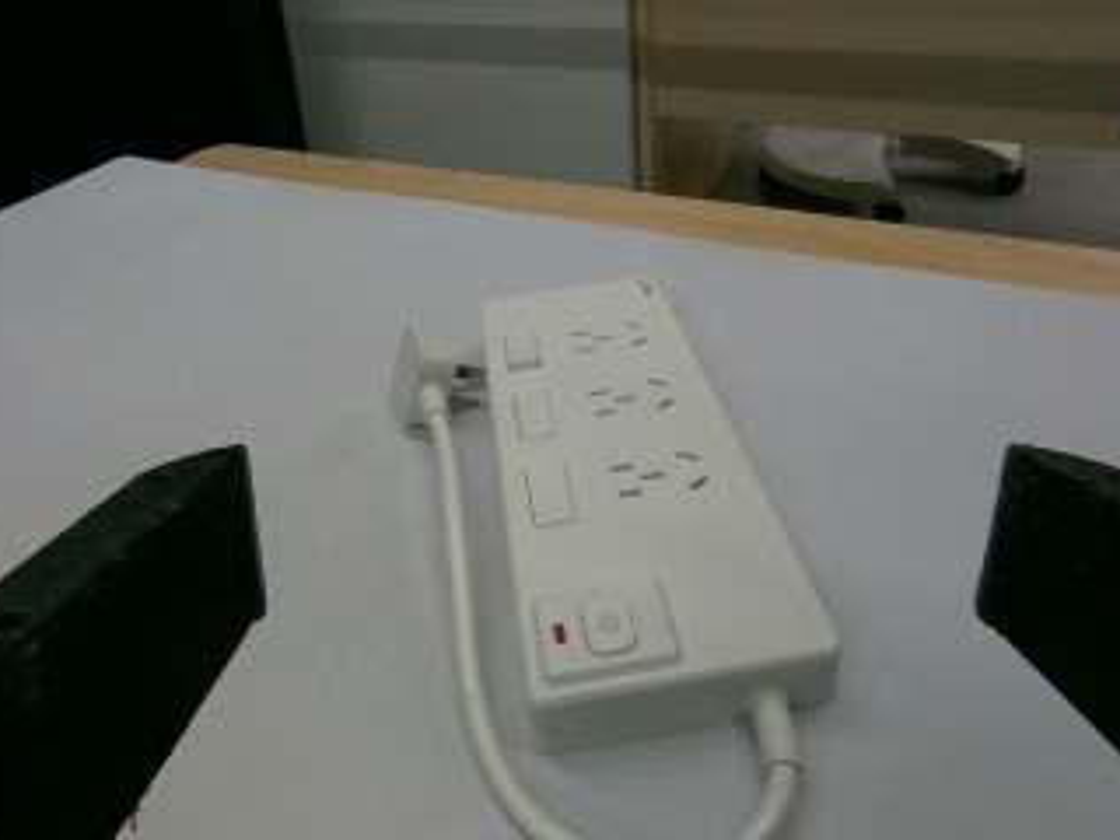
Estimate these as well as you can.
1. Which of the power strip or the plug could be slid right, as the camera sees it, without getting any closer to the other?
the power strip
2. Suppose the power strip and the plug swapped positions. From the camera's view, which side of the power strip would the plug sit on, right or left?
right
